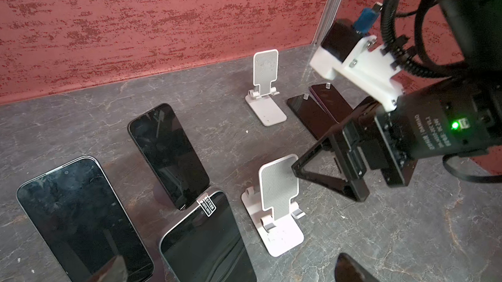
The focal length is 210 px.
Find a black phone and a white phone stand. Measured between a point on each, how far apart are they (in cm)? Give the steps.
Black phone: pixel (202, 245), depth ~ 19.1 cm
White phone stand: pixel (273, 212), depth ~ 31.2 cm
Offset in the image plane ~ 8.9 cm
Depth offset = 31.2 - 19.1 = 12.1 cm
Straight-line distance = sqrt(offset in the image plane**2 + depth offset**2) = sqrt(8.9**2 + 12.1**2) = 15.0 cm
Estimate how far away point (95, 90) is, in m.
0.534
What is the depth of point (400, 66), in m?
0.182
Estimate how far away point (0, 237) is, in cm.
31.4
